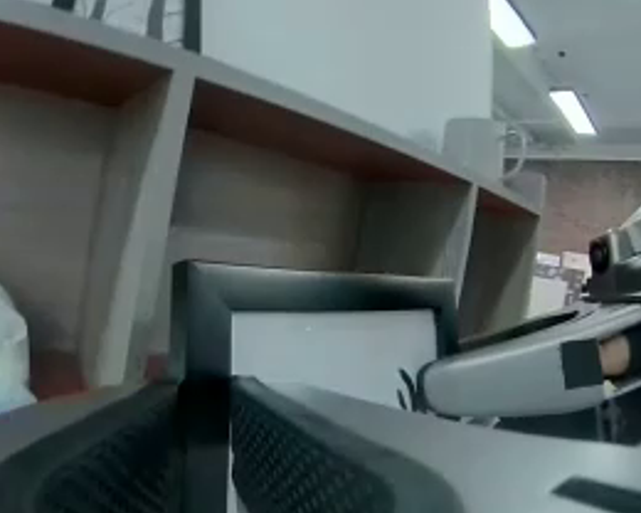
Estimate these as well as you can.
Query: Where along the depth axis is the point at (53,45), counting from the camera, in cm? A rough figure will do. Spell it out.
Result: Twelve centimetres
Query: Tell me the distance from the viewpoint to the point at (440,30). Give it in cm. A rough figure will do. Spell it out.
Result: Fifty-four centimetres
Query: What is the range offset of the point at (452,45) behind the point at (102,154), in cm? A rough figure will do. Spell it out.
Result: Thirty-three centimetres
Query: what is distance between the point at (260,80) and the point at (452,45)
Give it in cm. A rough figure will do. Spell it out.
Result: Fifty-three centimetres
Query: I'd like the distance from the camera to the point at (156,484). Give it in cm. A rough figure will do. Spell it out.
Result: Ten centimetres
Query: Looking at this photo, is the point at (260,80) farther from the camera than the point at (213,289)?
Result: Yes
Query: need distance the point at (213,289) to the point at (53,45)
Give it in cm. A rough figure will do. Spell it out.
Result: Thirteen centimetres
